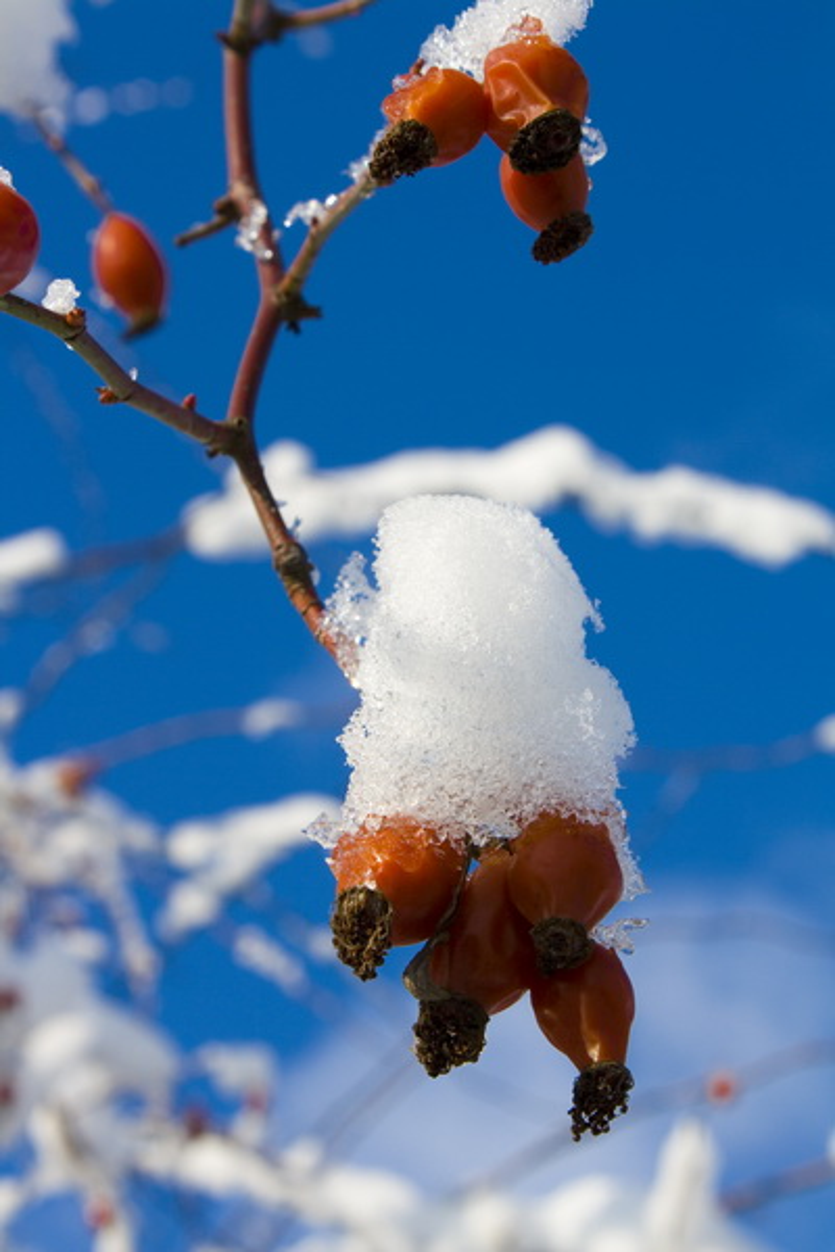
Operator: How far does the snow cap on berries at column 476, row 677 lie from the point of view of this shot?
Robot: 21.4 centimetres.
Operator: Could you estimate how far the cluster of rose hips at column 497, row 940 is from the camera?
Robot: 20.2 centimetres.
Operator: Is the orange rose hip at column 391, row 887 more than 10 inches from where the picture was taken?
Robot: No.
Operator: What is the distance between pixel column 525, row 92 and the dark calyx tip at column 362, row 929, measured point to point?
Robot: 11.0 centimetres.
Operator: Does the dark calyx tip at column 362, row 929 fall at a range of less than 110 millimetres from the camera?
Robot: No.
